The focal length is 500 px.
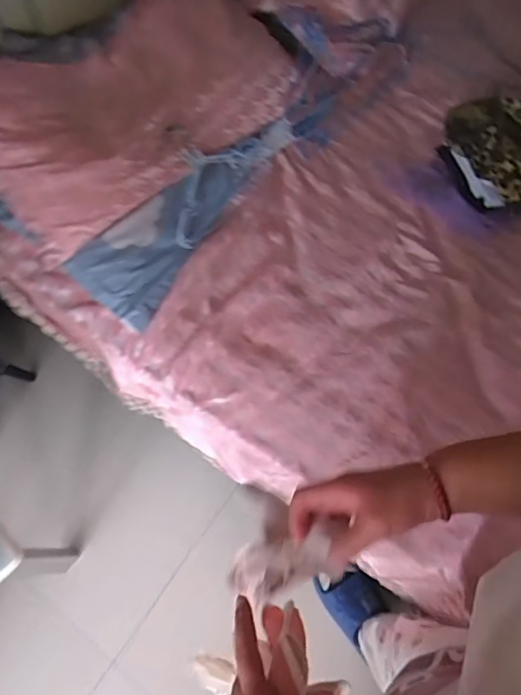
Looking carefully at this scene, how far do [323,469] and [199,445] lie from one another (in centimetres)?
31.4

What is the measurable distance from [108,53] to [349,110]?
57.3 cm

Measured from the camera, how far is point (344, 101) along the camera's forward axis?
4.063 ft

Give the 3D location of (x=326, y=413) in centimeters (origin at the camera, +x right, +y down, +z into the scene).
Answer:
(11.3, 11.1, 86.6)

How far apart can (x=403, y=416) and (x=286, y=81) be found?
0.79 m

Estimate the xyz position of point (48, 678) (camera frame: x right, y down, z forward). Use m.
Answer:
(-0.462, 0.722, 1.165)

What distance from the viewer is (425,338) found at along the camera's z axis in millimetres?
925

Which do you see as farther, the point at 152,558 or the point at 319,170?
the point at 152,558

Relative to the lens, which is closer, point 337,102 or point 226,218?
point 226,218

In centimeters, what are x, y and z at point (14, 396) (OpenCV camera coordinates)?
(-63.9, 12.5, 134.6)

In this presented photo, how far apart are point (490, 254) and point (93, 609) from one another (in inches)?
46.23

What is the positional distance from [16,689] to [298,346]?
961mm

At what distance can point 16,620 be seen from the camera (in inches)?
44.98

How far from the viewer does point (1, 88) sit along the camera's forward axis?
884 mm

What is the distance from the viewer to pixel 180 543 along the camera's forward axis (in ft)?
4.31

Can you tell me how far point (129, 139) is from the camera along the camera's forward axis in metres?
0.95

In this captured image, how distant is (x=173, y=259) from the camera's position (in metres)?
0.98

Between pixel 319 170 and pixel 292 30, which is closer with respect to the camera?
pixel 319 170

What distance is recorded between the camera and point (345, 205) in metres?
1.05

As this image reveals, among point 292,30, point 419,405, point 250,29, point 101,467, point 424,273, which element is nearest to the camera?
point 419,405

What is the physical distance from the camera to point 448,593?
82.0 centimetres

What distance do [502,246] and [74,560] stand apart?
115.8 centimetres

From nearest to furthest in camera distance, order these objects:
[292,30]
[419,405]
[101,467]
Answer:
[419,405] → [292,30] → [101,467]
